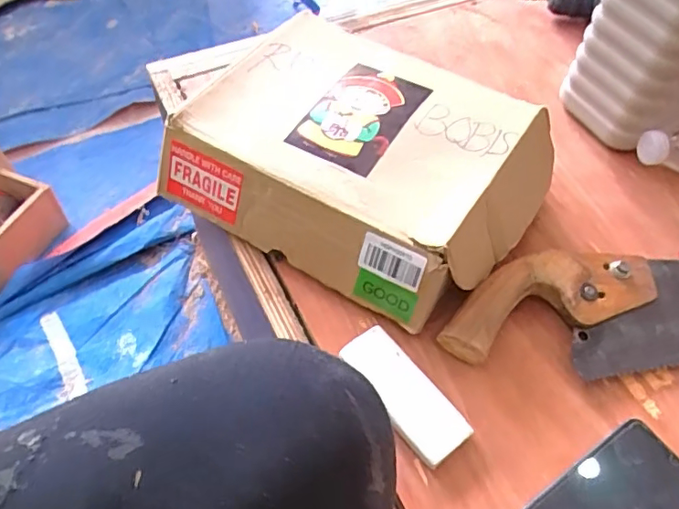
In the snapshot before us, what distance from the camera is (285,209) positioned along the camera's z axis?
0.43 metres

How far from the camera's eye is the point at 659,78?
46.9cm

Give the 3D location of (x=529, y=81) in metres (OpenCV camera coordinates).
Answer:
(0.207, -0.189, 0.597)

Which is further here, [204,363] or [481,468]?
[481,468]

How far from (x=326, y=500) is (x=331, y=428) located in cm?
3.2

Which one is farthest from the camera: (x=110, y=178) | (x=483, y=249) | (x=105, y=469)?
(x=110, y=178)

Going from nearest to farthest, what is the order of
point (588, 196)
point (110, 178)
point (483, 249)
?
point (483, 249) → point (588, 196) → point (110, 178)

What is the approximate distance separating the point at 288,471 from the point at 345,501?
34mm

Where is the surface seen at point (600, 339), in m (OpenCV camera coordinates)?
(0.198, 0.064, 0.418)

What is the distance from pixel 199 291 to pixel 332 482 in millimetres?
618

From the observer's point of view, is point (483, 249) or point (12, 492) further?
point (483, 249)

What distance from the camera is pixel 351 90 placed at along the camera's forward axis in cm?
46.7

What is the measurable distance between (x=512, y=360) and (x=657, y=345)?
112 mm

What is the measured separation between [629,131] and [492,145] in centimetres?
17.5

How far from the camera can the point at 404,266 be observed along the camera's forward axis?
1.309ft

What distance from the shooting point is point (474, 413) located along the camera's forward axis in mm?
403

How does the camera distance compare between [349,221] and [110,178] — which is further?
[110,178]

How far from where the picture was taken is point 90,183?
972 mm

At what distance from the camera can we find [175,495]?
268mm

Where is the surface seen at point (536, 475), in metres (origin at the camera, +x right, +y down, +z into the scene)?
(0.134, 0.150, 0.376)

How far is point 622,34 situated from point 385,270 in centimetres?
32.7

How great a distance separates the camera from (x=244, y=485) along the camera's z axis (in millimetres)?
258

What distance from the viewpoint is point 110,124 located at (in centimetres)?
104.9
